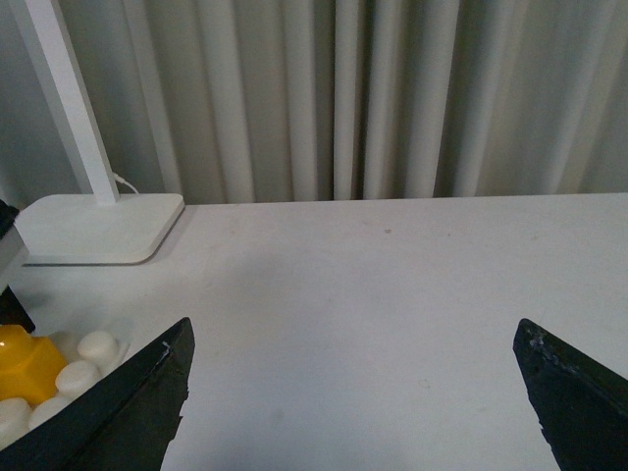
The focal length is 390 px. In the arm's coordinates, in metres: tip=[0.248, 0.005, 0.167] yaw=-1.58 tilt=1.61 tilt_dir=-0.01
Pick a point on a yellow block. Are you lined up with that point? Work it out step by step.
Yellow block: at (31, 362)
Where the gripper would land, going straight down: below the picture
Error right in the picture ≈ -0.201 m
Error up in the picture ≈ 0.111 m
Picture right, in the arm's axes = (cos(yaw), sin(yaw)) = (cos(-1.58), sin(-1.58)) = (-0.009, -1.000)
Picture up, in the arm's axes = (-sin(yaw), cos(yaw)) = (1.000, -0.009)
Move = error right × picture right + error up × picture up = -0.201 × (-0.009, -1.000) + 0.111 × (1.000, -0.009) = (0.113, 0.200) m
Goal = tip + move = (0.248, 0.005) + (0.113, 0.200) = (0.361, 0.205) m
Length of the move = √(0.113² + 0.200²) = 0.230 m
Lined up (within 0.02 m)? 0.230 ≥ 0.02, so no
